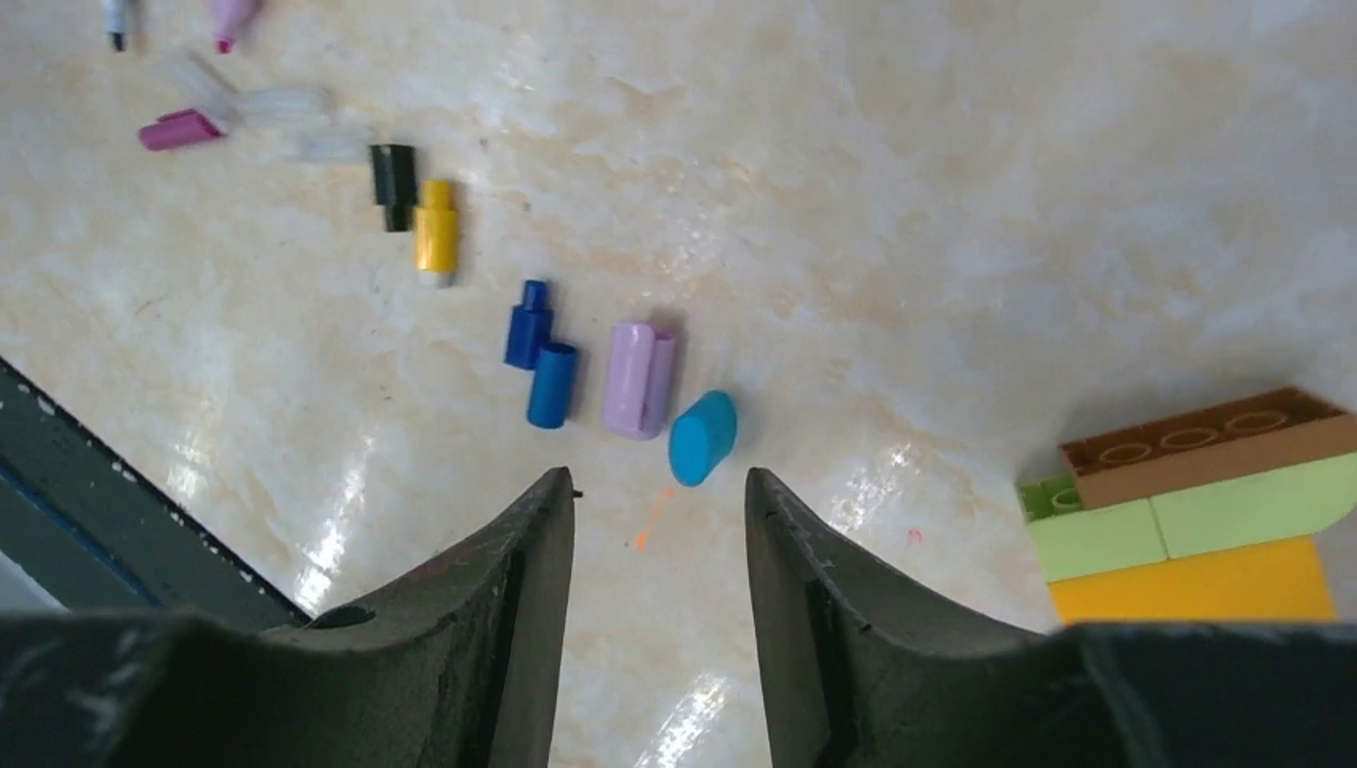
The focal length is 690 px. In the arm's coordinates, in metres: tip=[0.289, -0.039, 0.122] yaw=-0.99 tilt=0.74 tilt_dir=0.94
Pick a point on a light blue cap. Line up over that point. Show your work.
Light blue cap: at (703, 437)
Where the gripper would land: (757, 392)
Gap right in the image ≈ -0.012 m
Gap up in the image ≈ -0.010 m
Image right, in the arm's axes = (cos(yaw), sin(yaw)) = (cos(-0.99), sin(-0.99)) = (0.549, -0.836)
Image up, in the arm's axes = (-sin(yaw), cos(yaw)) = (0.836, 0.549)
Move = gap right * image right + gap up * image up = -0.012 * (0.549, -0.836) + (-0.010) * (0.836, 0.549) = (-0.015, 0.005) m
New position = tip + move = (0.289, -0.039) + (-0.015, 0.005) = (0.274, -0.034) m
Length of the move = sqrt((-0.015)^2 + 0.005^2) = 0.016 m
Lined up before moving (within 0.02 m)? 0.016 < 0.02, so yes
